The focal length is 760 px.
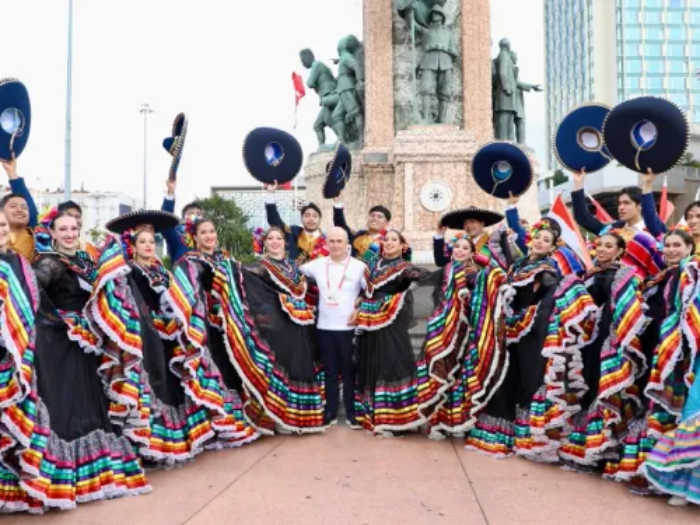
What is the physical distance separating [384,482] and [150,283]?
6.34 feet

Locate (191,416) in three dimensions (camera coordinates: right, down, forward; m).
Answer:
(-1.04, 1.01, 4.99)

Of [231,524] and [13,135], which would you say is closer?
[231,524]

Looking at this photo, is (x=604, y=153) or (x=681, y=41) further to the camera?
(x=681, y=41)

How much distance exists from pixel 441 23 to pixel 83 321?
10.2 m

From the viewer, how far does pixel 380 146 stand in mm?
13240

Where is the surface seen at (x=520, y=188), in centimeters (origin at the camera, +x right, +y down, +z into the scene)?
(132, -58, 594)

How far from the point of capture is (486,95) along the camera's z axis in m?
13.3

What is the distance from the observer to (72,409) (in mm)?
4178

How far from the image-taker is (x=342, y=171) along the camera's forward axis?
23.2ft

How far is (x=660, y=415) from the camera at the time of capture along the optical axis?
418cm

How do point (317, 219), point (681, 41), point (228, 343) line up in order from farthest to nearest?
point (681, 41)
point (317, 219)
point (228, 343)

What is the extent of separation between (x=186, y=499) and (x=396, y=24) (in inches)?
429

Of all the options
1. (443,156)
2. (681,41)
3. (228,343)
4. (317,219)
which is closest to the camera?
(228,343)

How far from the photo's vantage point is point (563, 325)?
4683 millimetres

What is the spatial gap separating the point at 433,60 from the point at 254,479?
9.85 metres

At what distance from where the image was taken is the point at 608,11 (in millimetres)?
76030

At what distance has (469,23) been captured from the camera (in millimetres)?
13281

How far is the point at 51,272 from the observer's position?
4260 mm

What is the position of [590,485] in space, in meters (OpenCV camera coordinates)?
(1.40, 1.30, 4.44)

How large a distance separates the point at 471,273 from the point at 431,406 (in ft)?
3.30

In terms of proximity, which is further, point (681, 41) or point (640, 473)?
point (681, 41)

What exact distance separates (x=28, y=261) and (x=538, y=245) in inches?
126
